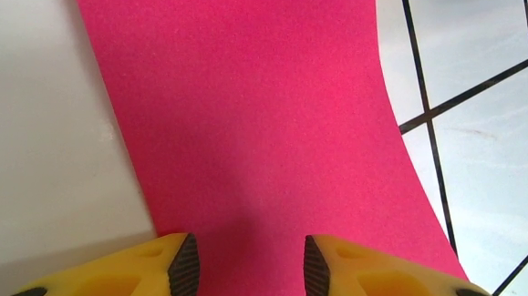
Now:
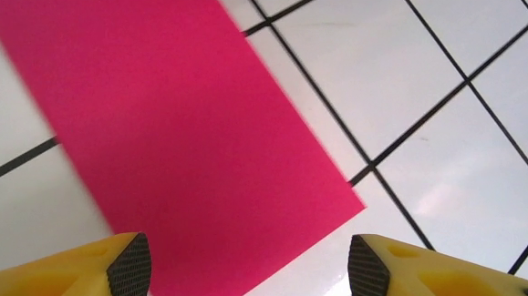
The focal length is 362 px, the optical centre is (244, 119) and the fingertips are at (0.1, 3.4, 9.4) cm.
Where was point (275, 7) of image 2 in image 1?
[439, 97]
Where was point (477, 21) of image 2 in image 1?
out of view
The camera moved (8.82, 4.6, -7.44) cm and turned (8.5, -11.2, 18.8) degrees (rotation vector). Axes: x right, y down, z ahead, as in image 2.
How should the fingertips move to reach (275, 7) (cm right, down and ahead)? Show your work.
In image 1: (439, 97)
Lens distortion: small
With the camera's turn undone = (439, 97) rotated by (-8.5, 11.2, -18.8) degrees = (526, 69)
Parallax in x = 526 - 275 = 251 px
Pixels from centre = 526 - 244 = 282 px
Depth = (focal length * move right - pixels from centre * move ahead) / parallax = (362 * 8.82 - 282 * (-7.44)) / 251 = (3192.84 - (-2098.08)) / 251 = 5290.92 / 251 = 21.1 cm
Right of the camera = (x - centre x) * depth / focal length = (275 - 244) * 21.1 / 362 = 1.8 cm
Down from the camera = (y - centre y) * depth / focal length = (7 - 119) * 21.1 / 362 = -6.5 cm
Offset = (right, down, depth) - fingertips = (1.8, -6.5, 21.1) - (0.1, 3.4, 9.4) = (1.7, -9.9, 11.7) cm
Would closing now pinch that exact spot? no
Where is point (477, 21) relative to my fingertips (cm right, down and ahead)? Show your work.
In image 1: out of view, so can't triangulate
Depth by eye ~ 25.5 cm
Right of the camera ~ 16.6 cm
Down from the camera ~ -7.0 cm
Offset = (right, down, depth) - fingertips = (16.6, -7.0, 25.5) - (0.1, 3.4, 9.4) = (16.5, -10.4, 16.1) cm
Would closing now pinch that exact spot? no
